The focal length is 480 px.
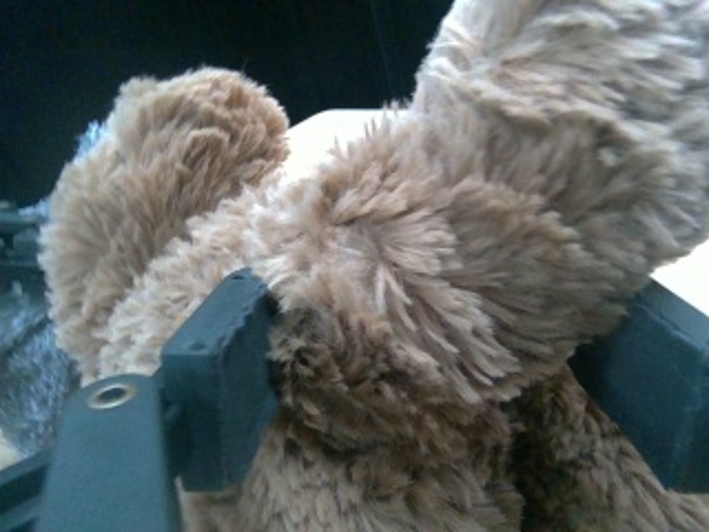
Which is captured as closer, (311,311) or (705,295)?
(311,311)

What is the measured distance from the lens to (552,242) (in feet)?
0.249

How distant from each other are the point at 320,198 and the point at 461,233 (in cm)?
2.7

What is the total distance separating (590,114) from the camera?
0.070 m

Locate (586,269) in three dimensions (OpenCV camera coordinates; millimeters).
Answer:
(38, 1, 77)

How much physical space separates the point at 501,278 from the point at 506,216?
0.010 meters

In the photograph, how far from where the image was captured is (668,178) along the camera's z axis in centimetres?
7.1

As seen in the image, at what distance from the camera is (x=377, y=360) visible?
3.15 inches

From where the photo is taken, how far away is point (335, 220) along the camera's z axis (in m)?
0.087

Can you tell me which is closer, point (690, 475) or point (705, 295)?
point (690, 475)

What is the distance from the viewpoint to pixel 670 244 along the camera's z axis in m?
0.075

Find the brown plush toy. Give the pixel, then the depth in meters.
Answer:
(422, 256), 0.081 meters

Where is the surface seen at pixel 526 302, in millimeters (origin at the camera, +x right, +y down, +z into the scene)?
(29, 6, 80)

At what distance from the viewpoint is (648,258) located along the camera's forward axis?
0.249 ft

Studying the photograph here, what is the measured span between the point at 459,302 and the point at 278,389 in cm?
3.5

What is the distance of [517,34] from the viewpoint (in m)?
0.076
